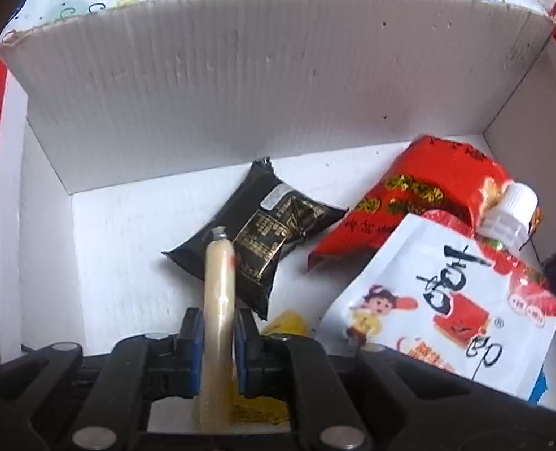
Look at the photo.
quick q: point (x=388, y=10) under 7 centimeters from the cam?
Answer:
No
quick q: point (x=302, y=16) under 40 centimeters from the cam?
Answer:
Yes
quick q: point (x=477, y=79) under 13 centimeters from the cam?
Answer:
No
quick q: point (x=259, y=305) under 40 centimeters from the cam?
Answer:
Yes
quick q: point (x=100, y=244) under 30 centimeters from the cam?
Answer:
Yes
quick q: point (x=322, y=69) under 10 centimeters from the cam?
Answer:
No
